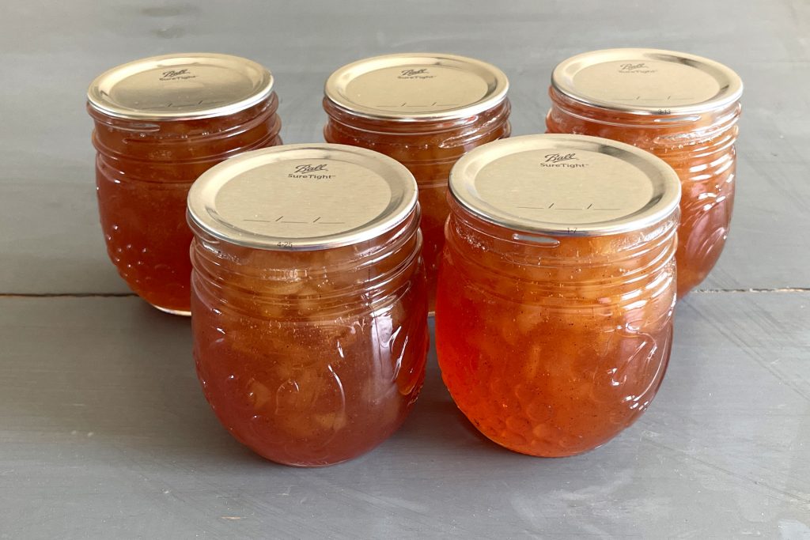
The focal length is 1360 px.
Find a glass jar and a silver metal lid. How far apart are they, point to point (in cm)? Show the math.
Glass jar: pixel (309, 300), depth: about 38.6 cm
Silver metal lid: pixel (303, 197), depth: about 40.6 cm
Gap in the image plane: about 3.0 cm
Depth gap = 40.6 - 38.6 = 2.0 cm
Total distance = sqrt(gap in the image plane^2 + depth gap^2) = sqrt(3.0^2 + 2.0^2) = 3.6 cm
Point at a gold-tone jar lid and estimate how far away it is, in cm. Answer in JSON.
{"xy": [565, 184], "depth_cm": 40.5}
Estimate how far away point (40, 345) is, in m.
0.49
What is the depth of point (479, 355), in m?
0.41
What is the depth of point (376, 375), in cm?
40.4
